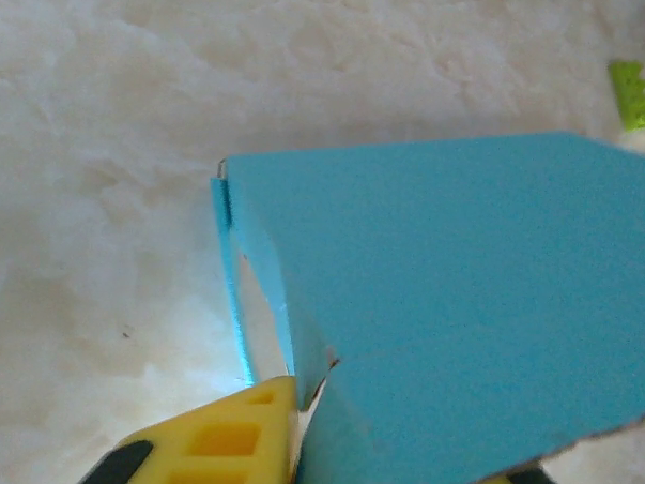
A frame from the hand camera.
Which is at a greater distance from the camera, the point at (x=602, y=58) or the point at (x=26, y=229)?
The point at (x=602, y=58)

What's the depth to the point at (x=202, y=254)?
7.7 inches

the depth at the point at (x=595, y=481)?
11.6 inches

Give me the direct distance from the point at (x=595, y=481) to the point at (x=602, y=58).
14.0 inches

